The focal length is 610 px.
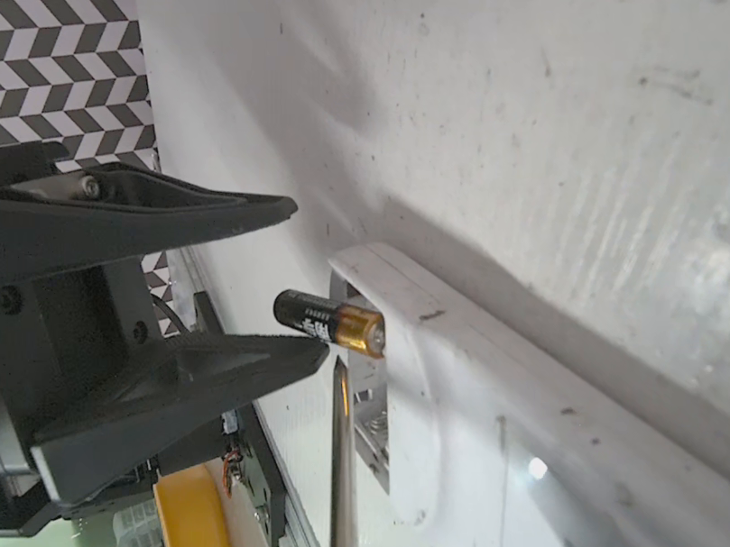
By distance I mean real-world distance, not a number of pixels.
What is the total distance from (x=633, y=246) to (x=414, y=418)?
0.065 m

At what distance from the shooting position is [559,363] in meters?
0.107

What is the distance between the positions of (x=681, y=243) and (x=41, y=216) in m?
0.136

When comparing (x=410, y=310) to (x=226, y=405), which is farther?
(x=226, y=405)

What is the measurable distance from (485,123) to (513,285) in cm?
2.8

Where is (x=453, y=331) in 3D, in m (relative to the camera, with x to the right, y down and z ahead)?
(0.017, 0.010, 0.119)

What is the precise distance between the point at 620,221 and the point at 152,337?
0.164 m

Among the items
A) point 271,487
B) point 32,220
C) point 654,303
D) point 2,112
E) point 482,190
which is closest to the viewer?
point 654,303

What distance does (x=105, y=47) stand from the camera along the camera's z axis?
58.9 centimetres

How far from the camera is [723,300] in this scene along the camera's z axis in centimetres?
7.7

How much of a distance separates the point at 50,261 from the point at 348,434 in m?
0.086

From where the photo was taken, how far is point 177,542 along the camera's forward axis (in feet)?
2.193

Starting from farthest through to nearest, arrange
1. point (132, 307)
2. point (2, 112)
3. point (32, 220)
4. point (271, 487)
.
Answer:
point (2, 112) > point (271, 487) > point (132, 307) > point (32, 220)

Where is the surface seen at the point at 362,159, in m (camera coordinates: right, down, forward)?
(-0.001, -0.028, 0.161)

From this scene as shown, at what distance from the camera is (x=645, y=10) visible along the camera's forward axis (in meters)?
0.077

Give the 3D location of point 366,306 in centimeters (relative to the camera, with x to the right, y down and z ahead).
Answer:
(0.0, 0.8, 14.8)

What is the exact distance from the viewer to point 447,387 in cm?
11.9

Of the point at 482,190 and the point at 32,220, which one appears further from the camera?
the point at 32,220

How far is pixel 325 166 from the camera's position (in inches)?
7.33

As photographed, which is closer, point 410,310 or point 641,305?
point 641,305

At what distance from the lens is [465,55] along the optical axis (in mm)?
110

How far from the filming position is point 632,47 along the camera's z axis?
0.262ft
